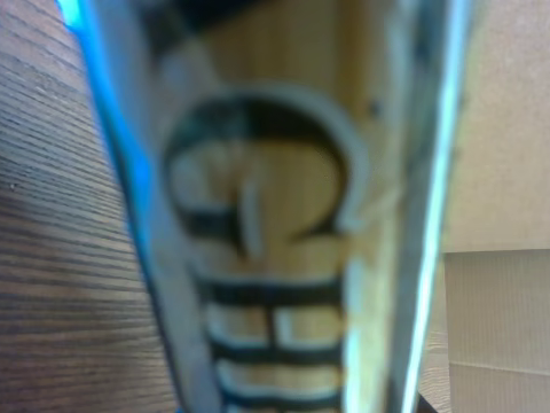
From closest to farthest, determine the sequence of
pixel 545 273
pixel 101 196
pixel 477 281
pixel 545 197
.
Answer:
1. pixel 101 196
2. pixel 545 197
3. pixel 545 273
4. pixel 477 281

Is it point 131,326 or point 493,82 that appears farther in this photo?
point 493,82

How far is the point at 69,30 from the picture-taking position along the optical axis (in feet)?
0.53

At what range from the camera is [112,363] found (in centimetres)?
15.7

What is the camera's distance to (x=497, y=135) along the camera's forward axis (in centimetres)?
29.3

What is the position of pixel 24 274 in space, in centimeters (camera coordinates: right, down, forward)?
(-8.7, 2.4, 13.7)

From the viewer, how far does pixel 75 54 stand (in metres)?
0.16

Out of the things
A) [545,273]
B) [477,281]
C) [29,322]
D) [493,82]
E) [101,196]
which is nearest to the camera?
[29,322]

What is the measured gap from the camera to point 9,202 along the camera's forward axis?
13.6cm

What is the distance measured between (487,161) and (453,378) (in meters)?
0.45

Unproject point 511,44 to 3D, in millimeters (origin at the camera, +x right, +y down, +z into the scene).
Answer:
(140, -96, 207)

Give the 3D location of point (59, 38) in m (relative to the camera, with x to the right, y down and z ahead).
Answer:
(-0.087, -0.068, 0.156)

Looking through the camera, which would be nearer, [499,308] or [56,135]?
[56,135]

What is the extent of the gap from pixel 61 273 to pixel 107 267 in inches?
0.70

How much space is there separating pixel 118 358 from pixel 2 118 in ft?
0.33

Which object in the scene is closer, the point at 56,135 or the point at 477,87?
the point at 56,135

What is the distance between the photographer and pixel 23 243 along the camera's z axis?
0.451 ft

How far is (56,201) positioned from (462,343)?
660mm

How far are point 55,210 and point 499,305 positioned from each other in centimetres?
65.0

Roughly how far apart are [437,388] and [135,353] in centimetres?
52.4

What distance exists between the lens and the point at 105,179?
16.5cm

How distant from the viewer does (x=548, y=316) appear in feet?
1.78

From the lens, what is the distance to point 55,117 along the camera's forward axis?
0.15 m
